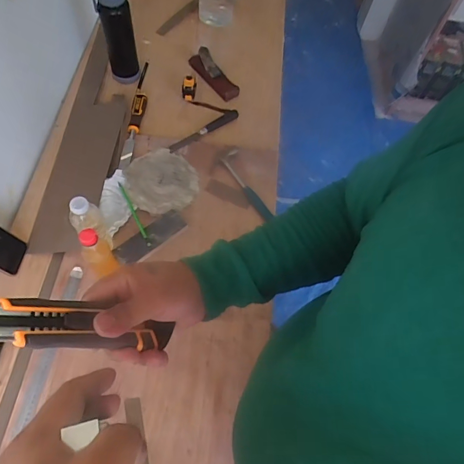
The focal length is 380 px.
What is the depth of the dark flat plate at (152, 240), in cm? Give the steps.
Edge pixels: (118, 260), (181, 216)
Physical span: about 17.2 cm
Span in pixels = sqrt((181 - 118)^2 + (260 - 216)^2) = 77 px
Depth = focal length * physical span / span in pixels = 380 * 17.2 / 77 = 84.9 cm
